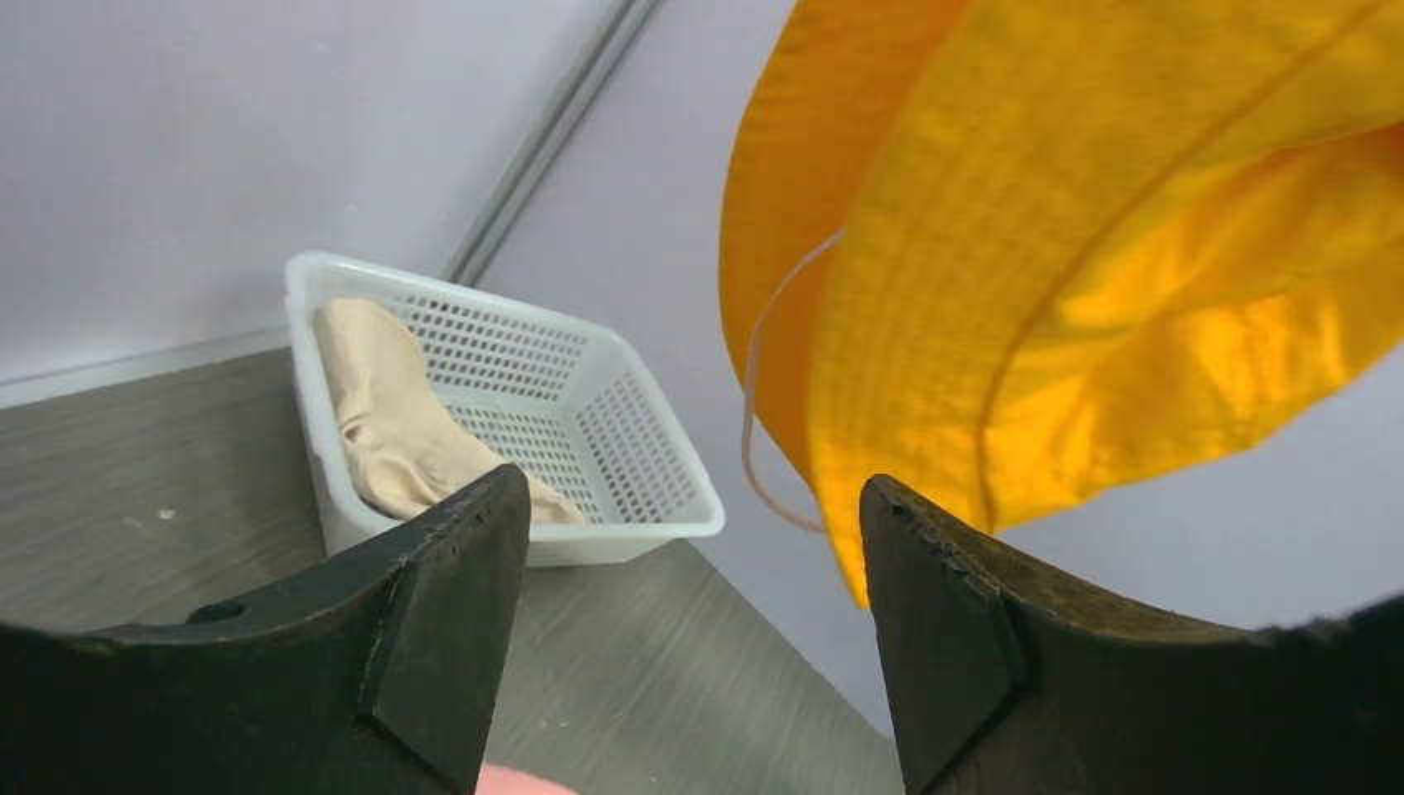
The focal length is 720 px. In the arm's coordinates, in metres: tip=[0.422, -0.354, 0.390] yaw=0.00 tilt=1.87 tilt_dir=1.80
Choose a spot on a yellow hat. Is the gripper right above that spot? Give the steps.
Yellow hat: pixel (1055, 360)
Where the gripper would land: below the image
Error right in the image: about 0.071 m
Error up in the image: about 0.044 m
Image right, in the arm's axes = (cos(yaw), sin(yaw)) = (cos(0.00), sin(0.00)) = (1.000, 0.000)
Image up, in the arm's axes = (-sin(yaw), cos(yaw)) = (0.000, 1.000)
Move = error right * image right + error up * image up = 0.071 * (1.000, 0.000) + 0.044 * (0.000, 1.000) = (0.071, 0.044) m
New position = tip + move = (0.422, -0.354) + (0.071, 0.044) = (0.493, -0.310) m
Distance to move = sqrt(0.071^2 + 0.044^2) = 0.084 m
Lined up (within 0.02 m)? 0.084 >= 0.02, so no
